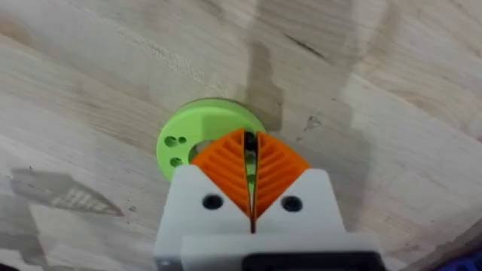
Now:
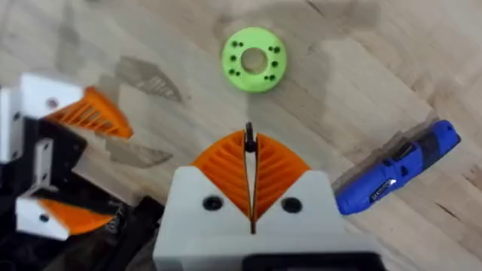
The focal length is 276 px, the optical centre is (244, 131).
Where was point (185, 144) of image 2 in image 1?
[148, 262]
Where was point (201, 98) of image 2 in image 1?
[151, 208]
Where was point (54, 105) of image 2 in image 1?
out of view
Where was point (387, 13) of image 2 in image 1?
[460, 38]
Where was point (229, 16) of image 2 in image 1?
[157, 90]
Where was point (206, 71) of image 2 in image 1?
[147, 173]
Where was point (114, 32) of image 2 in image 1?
out of view
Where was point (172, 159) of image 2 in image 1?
out of view
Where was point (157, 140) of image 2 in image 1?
[108, 261]
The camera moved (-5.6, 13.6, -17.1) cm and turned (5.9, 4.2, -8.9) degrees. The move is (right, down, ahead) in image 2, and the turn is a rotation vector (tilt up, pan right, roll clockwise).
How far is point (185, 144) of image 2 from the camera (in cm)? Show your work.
Same point in image 1: (148, 262)
Lens distortion: small
With the camera's turn undone = (148, 262) rotated by (-5.9, -4.2, 8.9) degrees = (95, 284)
Parallax in y = 284 − 144 = 140 px
Pixels from centre = 284 − 131 = 153 px
Depth = (focal length × move down − pixels from centre × move ahead) / parallax = (276 × 13.6 − 153 × (-17.1)) / 140 = (3753.6 − (-2616.3)) / 140 = 6369.9 / 140 = 45.5 cm
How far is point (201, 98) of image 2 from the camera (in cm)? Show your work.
Same point in image 1: (151, 208)
Lens distortion: small
With the camera's turn undone = (151, 208) rotated by (-5.9, -4.2, 8.9) degrees = (110, 224)
Parallax in y = 224 − 98 = 126 px
Pixels from centre = 224 − 131 = 93 px
Depth = (focal length × move down − pixels from centre × move ahead) / parallax = (276 × 13.6 − 93 × (-17.1)) / 126 = (3753.6 − (-1590.3)) / 126 = 5343.9 / 126 = 42.4 cm
